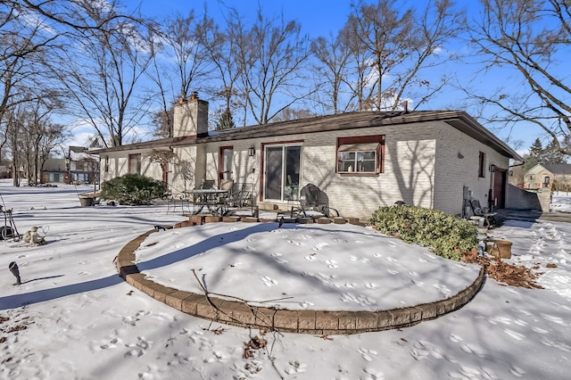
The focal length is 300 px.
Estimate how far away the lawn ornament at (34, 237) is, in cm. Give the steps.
Edges: (23, 236), (44, 236)
Physical size ≈ 30.9 cm
Size in pixels = 44 − 23 = 21 px
Distance = focal length × physical size / size in pixels = 300 × 30.9 / 21 = 441.4 cm
